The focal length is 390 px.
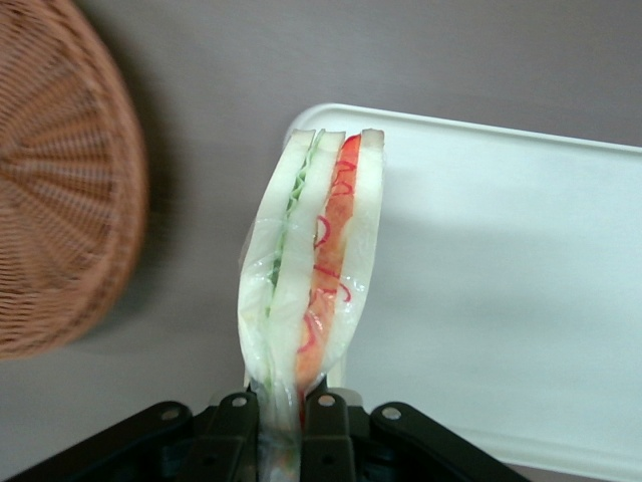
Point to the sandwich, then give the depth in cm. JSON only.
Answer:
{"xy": [313, 263], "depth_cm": 13.5}

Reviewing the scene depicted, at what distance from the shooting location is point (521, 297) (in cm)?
30.1

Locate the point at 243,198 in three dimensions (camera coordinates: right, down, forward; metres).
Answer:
(-0.062, -0.037, 0.299)

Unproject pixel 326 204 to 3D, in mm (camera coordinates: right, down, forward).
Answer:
(1, -16, 151)

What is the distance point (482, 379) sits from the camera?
32.1cm

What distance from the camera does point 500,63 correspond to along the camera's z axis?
263mm

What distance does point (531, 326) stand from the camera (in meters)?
0.306

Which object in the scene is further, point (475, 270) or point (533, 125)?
point (475, 270)

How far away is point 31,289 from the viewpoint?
0.318 m

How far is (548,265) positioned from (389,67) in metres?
0.187

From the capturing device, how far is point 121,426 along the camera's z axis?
0.104m

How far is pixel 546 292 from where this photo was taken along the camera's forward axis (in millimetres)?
298

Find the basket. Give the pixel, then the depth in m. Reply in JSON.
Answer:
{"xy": [60, 192], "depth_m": 0.294}

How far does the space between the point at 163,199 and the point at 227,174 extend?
0.056m

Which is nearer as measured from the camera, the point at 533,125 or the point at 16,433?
the point at 533,125

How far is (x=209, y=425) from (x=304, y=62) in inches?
9.61

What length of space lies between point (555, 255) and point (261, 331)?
0.836ft

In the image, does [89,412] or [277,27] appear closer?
[277,27]

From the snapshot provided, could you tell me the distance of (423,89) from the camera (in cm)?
27.1
